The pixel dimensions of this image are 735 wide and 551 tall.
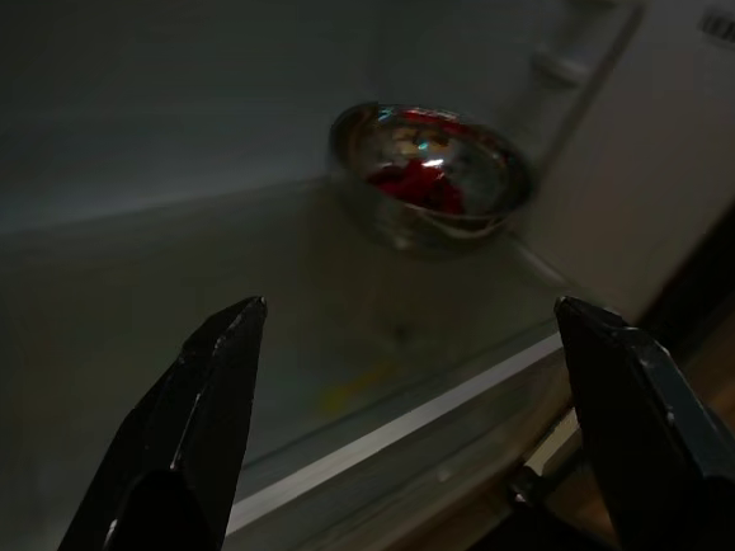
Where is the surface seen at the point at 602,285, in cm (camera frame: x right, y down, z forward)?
(19.1, 0.8, 41.4)

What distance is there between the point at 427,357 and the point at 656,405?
13.36 inches

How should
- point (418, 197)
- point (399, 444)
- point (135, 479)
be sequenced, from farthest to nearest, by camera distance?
point (418, 197) → point (399, 444) → point (135, 479)

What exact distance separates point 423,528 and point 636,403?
52.7 centimetres

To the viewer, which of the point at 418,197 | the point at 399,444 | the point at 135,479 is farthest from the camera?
the point at 418,197

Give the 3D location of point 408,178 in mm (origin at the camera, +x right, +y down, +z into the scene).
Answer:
(35, -83, 440)

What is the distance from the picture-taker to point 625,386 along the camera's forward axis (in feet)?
0.258

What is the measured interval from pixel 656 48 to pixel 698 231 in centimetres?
12.7

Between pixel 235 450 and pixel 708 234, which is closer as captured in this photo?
pixel 235 450

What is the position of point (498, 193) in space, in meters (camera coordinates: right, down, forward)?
(0.106, -0.067, 0.417)

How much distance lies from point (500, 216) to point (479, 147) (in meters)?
0.103

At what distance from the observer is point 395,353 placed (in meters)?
0.410

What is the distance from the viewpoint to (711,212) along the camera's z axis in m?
0.336

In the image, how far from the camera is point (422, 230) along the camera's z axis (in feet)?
1.202

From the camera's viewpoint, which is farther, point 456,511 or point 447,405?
point 456,511

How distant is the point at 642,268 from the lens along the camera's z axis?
38.4 centimetres

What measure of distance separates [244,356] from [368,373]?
30.1cm

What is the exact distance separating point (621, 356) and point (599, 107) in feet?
1.170

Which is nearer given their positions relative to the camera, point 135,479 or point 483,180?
point 135,479

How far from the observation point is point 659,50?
13.24 inches

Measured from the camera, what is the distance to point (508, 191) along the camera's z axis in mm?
412

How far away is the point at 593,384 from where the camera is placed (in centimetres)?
8.9

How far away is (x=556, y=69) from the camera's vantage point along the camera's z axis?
0.398 m
